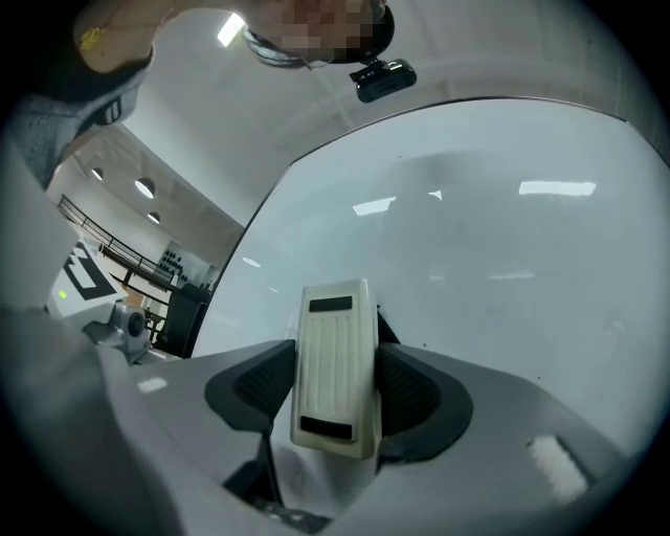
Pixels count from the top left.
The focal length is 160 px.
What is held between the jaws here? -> A cream-coloured eraser-like block
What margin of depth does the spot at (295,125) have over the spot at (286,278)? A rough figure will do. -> 160 cm
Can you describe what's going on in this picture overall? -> A gripper with dark, ridged fingers holds a pale rectangular block in front of a large, glossy white surface. Part of a person is visible at the top, and a room with hanging lamps and a railing appears on the left. The view is rounded and dark at the corners, as if through a fisheye lens.
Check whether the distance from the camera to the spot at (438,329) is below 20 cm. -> yes
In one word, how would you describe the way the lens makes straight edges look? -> Curved
